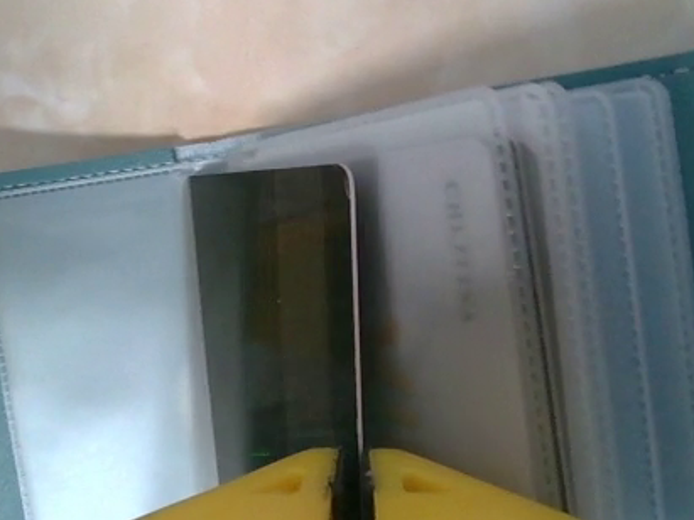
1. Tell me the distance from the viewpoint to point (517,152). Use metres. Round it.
roughly 0.09 m
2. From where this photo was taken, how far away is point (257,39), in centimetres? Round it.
roughly 12 cm
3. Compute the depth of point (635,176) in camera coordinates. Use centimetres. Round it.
roughly 9 cm
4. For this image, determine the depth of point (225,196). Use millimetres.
roughly 108 mm
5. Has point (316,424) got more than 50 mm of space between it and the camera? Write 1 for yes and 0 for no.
1
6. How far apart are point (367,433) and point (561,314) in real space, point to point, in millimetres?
roughly 34 mm
